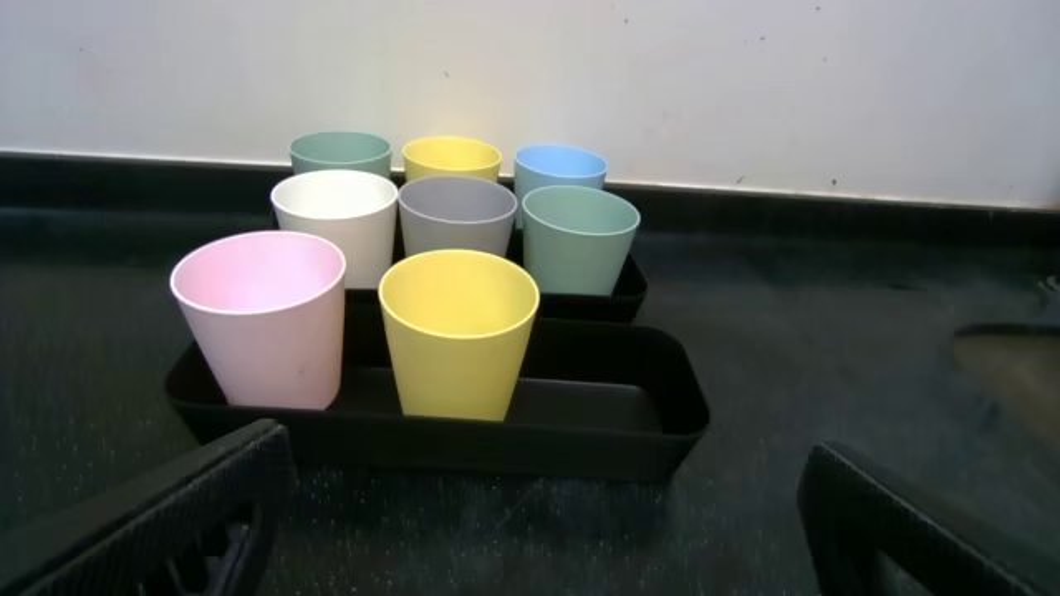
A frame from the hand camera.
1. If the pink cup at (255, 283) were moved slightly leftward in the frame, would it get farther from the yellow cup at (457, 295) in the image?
yes
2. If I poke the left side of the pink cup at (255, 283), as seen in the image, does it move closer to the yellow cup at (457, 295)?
yes
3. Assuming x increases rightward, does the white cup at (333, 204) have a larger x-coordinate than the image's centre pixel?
no
